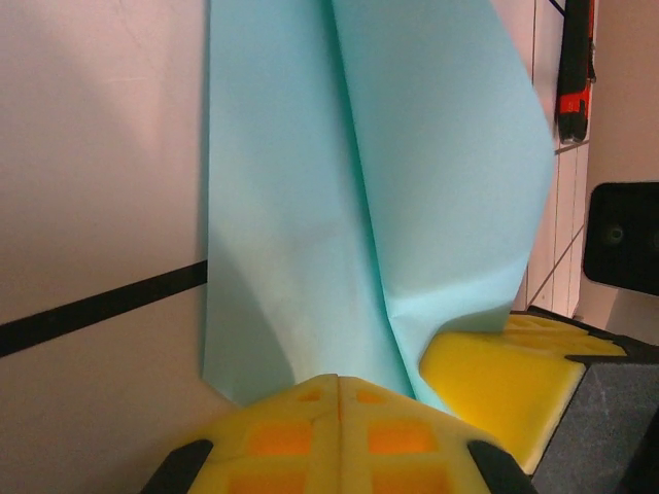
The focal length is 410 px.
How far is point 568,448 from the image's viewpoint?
0.104m

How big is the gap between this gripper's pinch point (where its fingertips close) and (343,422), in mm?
25

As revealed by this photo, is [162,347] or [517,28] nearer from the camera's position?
[162,347]

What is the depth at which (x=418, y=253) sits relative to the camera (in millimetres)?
109

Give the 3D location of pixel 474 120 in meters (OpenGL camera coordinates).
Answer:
(0.033, 0.029, -0.093)

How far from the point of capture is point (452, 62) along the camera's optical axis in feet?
0.285

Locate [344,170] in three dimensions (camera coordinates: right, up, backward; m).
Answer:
(0.004, 0.020, -0.102)

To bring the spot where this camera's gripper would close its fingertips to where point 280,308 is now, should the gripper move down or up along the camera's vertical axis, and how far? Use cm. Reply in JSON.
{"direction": "up", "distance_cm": 2.1}

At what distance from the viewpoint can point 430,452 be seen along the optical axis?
0.206ft

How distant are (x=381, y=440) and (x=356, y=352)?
0.042 metres

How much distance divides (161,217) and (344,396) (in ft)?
0.155

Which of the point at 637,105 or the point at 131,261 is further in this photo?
the point at 637,105

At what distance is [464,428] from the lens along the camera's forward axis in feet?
0.222

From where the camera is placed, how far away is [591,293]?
1.859 ft

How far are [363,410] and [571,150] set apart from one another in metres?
0.401

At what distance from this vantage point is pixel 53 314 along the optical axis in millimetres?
54

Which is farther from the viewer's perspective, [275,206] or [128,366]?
[275,206]

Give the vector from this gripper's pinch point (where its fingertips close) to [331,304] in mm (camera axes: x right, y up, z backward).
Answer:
(-1, 21, -8)

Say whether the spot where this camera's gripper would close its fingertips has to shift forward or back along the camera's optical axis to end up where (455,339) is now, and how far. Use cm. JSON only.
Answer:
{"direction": "forward", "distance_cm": 2.5}

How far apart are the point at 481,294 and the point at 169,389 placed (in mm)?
86

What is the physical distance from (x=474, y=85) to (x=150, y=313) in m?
0.080

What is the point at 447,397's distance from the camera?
0.115m

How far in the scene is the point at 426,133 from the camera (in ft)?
0.310

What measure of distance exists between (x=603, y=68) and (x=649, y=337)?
1.548 feet

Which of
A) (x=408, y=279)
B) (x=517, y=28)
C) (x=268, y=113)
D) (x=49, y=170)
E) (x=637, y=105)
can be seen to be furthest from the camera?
(x=637, y=105)

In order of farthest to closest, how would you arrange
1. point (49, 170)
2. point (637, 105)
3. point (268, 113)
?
point (637, 105) > point (268, 113) > point (49, 170)

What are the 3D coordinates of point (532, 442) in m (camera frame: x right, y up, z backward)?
(0.051, -0.048, -0.100)
